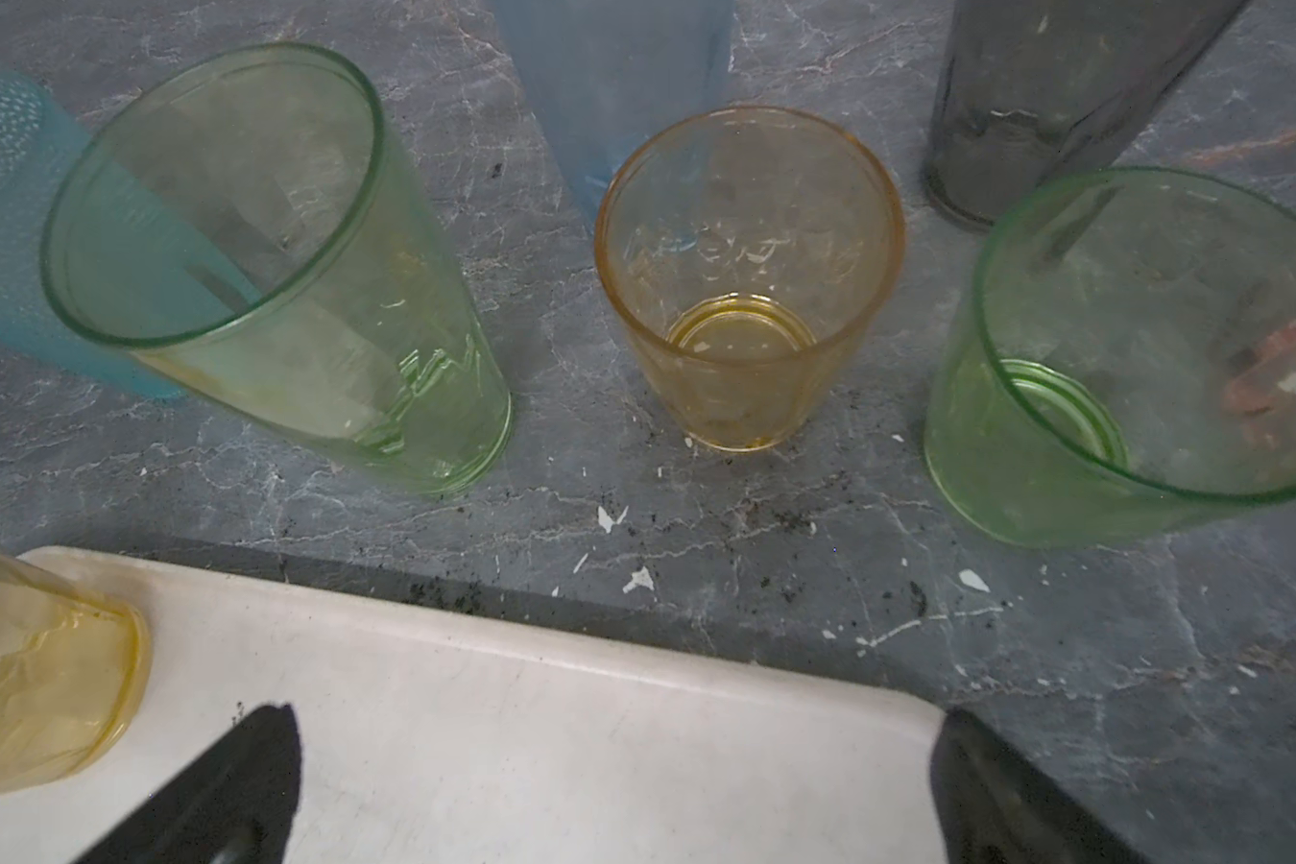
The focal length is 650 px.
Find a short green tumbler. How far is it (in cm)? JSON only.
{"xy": [260, 149], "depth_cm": 17.7}
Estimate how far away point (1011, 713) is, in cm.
19.7
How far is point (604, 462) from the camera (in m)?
0.251
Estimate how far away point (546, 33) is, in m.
0.186
